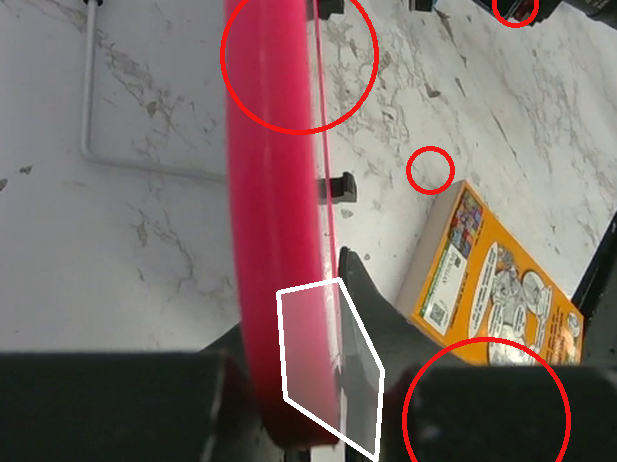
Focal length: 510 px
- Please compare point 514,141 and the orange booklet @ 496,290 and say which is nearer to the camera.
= orange booklet @ 496,290
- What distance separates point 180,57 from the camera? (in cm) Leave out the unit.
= 31
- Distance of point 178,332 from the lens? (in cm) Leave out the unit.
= 27
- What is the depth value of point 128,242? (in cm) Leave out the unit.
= 27
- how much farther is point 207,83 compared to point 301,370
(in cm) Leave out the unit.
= 25
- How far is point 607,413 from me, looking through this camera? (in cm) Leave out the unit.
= 4
